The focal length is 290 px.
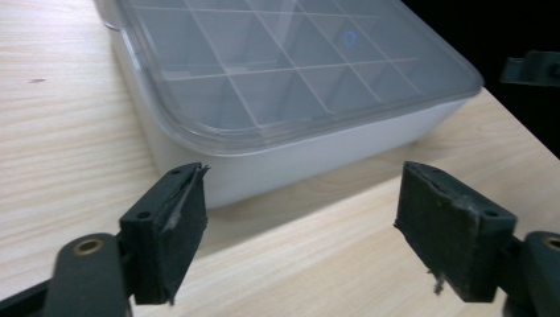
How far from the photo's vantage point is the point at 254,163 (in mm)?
162

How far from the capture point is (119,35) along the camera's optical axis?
0.541ft

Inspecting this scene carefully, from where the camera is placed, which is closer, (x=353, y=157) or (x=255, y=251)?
(x=255, y=251)

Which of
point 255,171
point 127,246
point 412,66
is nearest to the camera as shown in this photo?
point 127,246

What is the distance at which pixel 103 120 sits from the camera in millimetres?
214

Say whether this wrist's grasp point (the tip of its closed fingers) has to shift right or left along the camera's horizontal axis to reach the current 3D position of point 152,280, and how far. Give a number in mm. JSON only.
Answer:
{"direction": "left", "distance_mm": 40}

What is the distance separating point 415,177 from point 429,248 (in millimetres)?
21

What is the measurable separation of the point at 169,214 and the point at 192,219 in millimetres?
14

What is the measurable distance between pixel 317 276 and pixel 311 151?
9.1cm

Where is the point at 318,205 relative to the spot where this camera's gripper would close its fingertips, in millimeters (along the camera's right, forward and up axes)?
(23, 128, -33)

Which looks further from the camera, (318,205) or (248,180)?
(318,205)

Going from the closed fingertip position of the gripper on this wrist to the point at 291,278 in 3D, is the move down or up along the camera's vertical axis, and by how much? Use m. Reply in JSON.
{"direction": "down", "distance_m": 0.076}

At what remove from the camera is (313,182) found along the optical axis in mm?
252

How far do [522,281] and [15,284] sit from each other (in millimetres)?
207

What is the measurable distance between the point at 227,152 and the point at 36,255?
12.2 cm

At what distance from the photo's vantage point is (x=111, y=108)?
22.2 cm

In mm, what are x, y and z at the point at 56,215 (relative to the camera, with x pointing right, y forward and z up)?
(-132, 167, -34)

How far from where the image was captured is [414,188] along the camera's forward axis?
8.7 cm

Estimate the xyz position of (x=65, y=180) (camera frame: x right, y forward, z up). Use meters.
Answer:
(-0.136, 0.180, -0.014)

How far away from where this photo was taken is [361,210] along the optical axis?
253 mm

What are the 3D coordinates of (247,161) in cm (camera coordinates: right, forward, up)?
(-1.7, 15.5, -0.2)

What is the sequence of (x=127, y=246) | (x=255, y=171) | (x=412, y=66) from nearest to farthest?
(x=127, y=246) → (x=255, y=171) → (x=412, y=66)

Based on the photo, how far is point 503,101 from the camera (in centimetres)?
47.0

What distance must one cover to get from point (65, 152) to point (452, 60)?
350mm

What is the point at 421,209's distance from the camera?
0.084 metres

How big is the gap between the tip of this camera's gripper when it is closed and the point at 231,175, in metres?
0.063

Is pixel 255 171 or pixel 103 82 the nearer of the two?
pixel 255 171
